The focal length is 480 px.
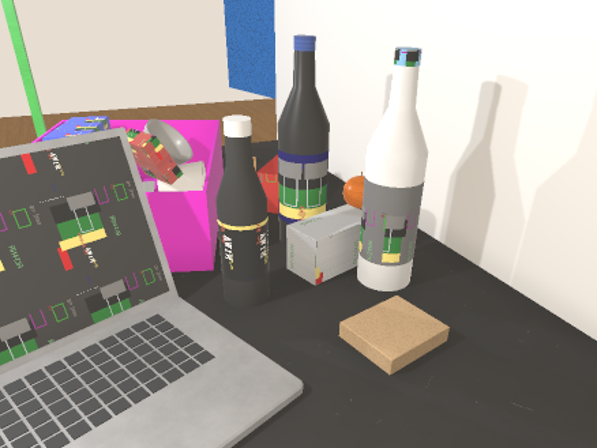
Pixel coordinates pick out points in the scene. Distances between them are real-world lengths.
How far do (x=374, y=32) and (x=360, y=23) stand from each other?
1.83 inches

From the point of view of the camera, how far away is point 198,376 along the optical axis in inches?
18.80

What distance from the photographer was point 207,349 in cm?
51.6

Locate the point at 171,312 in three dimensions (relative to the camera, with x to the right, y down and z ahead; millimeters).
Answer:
(-154, 108, 578)

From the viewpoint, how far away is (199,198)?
64.4 cm

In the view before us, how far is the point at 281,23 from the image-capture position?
3.865ft

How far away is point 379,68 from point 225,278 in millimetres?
483

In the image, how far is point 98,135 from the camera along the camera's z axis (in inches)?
21.68

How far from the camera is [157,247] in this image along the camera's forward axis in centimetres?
59.5

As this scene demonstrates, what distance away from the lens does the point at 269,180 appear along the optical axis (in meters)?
0.853

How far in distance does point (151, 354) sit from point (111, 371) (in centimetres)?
4.2

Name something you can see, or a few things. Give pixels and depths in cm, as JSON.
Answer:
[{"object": "box", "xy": [153, 157], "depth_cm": 76.3}, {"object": "bottle", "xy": [241, 219], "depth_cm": 55.5}]

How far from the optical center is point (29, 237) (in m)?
0.501

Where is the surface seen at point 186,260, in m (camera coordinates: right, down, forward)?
(-0.159, 0.053, 0.681)
